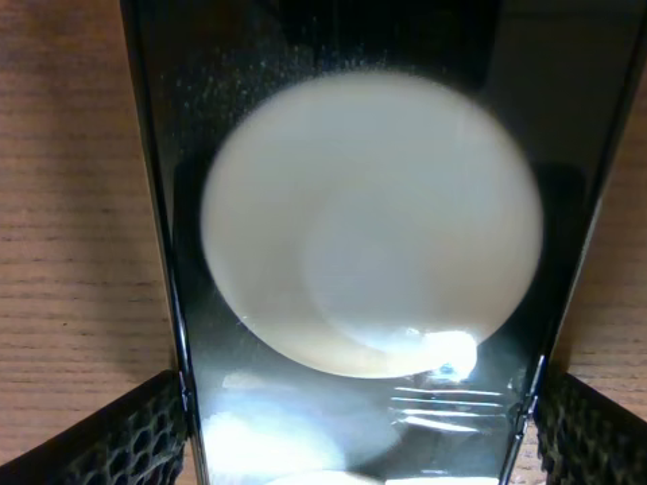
Find the distance between pixel (444, 24) and the camera. (Unit: mm) 60
Estimate the camera's range to pixel (208, 204). (Unit: mm) 76
How far does pixel (318, 43) lie from the point of view of this shot in mm? 63
What's the depth to pixel (363, 392) in mm? 90
Say how far pixel (444, 24) is from pixel (363, 392). (Unit: mm) 69
Distance of pixel (457, 186) from the lens in mm? 68
what depth is pixel (468, 306) at
(Unit: mm) 77
If I'm looking through this camera, how far away is pixel (162, 174) in mm? 77
